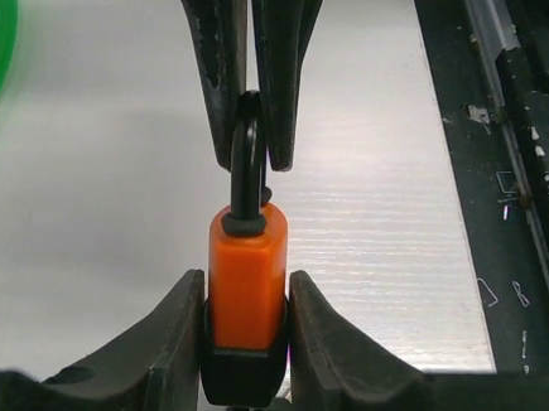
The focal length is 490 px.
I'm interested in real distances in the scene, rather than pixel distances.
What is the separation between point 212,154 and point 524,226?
0.15m

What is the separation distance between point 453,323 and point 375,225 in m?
0.05

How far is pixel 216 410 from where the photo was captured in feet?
0.58

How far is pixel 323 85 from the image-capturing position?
25.2 centimetres

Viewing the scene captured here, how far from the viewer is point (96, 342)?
183 millimetres

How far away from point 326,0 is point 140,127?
13.2 cm

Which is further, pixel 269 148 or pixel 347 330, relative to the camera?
pixel 269 148

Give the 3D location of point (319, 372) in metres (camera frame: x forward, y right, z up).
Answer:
(0.075, 0.007, -0.026)

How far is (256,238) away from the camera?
0.12 m

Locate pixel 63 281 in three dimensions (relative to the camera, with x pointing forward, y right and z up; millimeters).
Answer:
(193, -85, -31)

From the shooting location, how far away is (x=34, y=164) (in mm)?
216

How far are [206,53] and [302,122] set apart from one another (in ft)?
0.46

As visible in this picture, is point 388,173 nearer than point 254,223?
No

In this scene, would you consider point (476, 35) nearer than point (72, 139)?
No

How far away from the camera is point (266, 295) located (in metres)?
0.11

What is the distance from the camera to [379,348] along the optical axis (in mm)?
89

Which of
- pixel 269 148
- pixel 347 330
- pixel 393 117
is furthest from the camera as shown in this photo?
pixel 393 117

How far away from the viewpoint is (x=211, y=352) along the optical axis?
11.6 cm

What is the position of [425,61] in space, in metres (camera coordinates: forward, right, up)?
(0.266, 0.081, 0.077)

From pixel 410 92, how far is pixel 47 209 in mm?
184

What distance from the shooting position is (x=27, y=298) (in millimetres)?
188

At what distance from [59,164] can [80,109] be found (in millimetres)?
32

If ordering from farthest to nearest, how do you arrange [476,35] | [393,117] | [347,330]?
[476,35] > [393,117] > [347,330]
